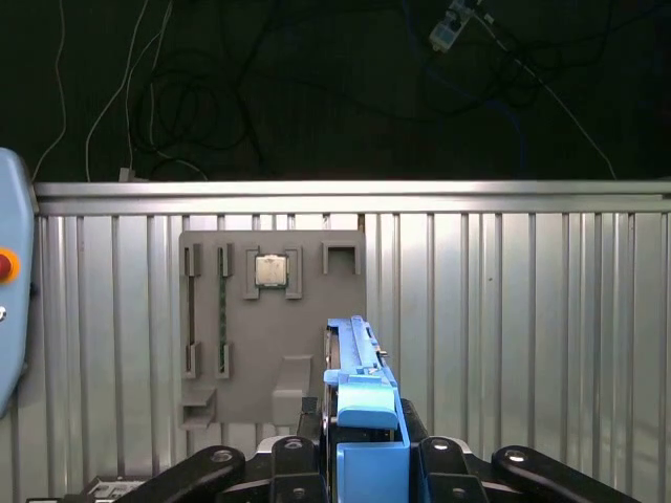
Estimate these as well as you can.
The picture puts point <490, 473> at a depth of 109 mm.
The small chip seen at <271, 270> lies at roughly 451 mm from the camera.
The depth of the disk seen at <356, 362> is 164 mm.
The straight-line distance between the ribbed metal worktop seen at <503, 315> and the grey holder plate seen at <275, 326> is 264 mm.
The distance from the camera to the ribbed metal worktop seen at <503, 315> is 482 mm.
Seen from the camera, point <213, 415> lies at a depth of 451 mm.
